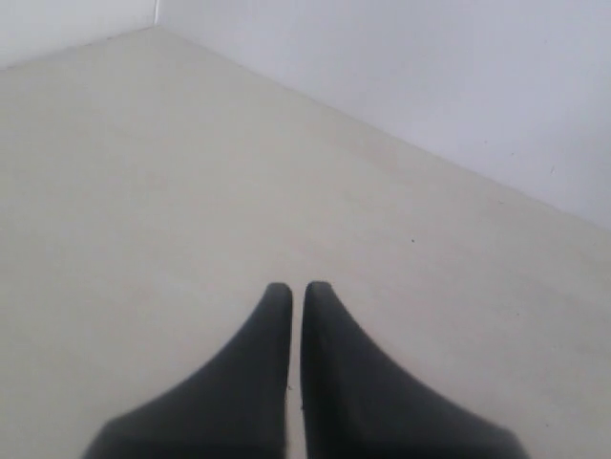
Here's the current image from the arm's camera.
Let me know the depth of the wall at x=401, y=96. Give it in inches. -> 25.1 inches.
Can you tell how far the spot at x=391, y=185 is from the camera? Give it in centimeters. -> 55.4 centimeters.
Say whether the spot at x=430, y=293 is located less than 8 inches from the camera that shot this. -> Nope.
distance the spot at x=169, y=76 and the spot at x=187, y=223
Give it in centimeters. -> 28.1 centimeters.
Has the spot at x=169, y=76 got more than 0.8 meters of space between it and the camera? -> Nope.
